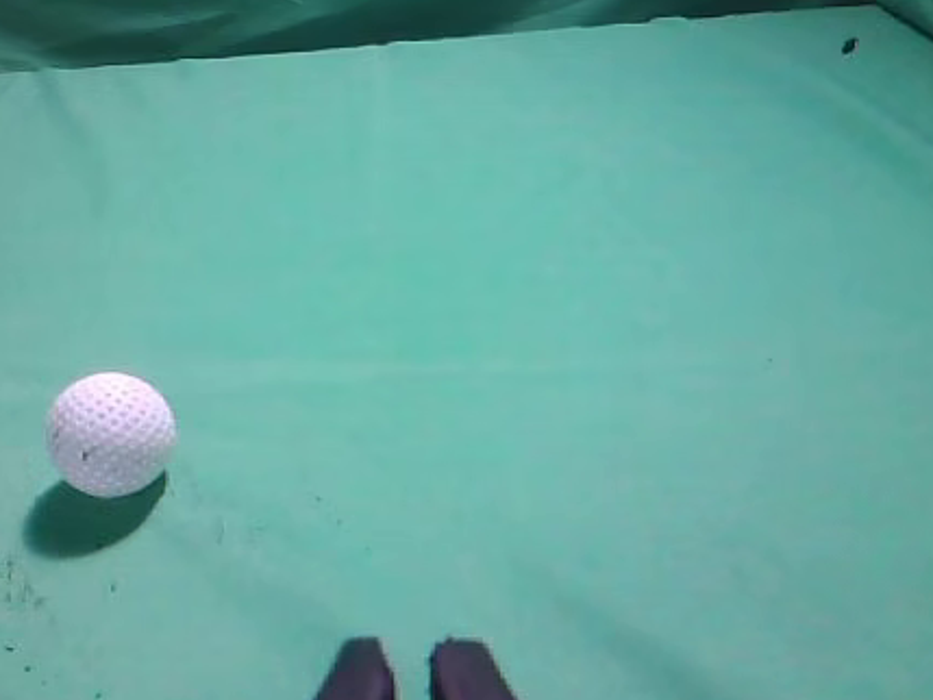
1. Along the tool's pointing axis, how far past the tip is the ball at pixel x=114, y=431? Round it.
I'd say 19 centimeters.
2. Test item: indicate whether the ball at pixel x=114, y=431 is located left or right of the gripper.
Left, as far as I can tell.
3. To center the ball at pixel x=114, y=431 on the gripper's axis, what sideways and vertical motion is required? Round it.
Move the gripper 8 centimeters to the left and 7 centimeters down.
